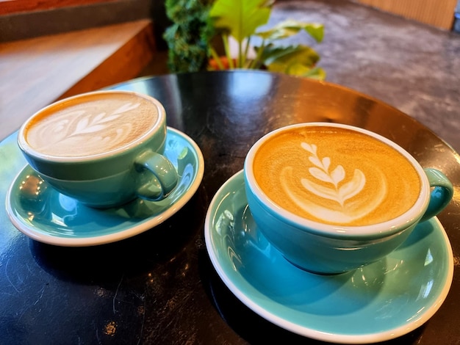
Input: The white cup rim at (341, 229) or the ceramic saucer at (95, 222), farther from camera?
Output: ceramic saucer
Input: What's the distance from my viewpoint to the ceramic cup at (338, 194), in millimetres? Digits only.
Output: 334
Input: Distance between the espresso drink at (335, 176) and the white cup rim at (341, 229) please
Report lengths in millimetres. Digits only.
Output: 56
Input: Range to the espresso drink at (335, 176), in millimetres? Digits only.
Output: 346
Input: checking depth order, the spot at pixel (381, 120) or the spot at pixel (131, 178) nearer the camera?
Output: spot at pixel (131, 178)
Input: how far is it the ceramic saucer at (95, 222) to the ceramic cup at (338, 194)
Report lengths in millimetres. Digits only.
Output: 175
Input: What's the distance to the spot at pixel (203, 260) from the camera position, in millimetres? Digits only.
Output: 371
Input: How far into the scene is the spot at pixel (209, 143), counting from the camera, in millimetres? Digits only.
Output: 502
